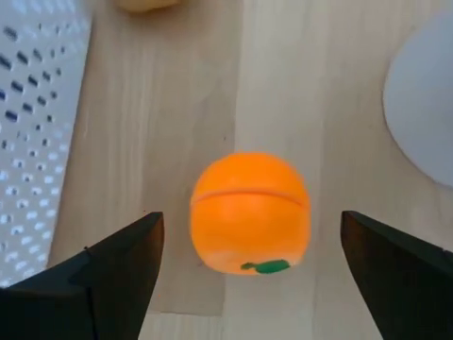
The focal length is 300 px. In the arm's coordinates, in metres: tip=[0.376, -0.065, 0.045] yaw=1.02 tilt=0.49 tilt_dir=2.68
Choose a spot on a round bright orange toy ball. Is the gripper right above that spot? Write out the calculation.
Round bright orange toy ball: pixel (250, 212)
Spot straight below the gripper: (251, 221)
Gap right in the image ~ 0.000 m
Gap up in the image ~ 0.004 m
Image right, in the arm's axes = (cos(yaw), sin(yaw)) = (cos(1.02), sin(1.02)) = (0.523, 0.852)
Image up, in the arm's axes = (-sin(yaw), cos(yaw)) = (-0.852, 0.523)
Move = gap right * image right + gap up * image up = 0.000 * (0.523, 0.852) + 0.004 * (-0.852, 0.523) = (-0.003, 0.002) m
Goal = tip + move = (0.376, -0.065) + (-0.003, 0.002) = (0.373, -0.063) m
Length of the move = sqrt((-0.003)**2 + 0.002**2) = 0.004 m
Lined up (within 0.02 m)? 0.004 < 0.02, so yes
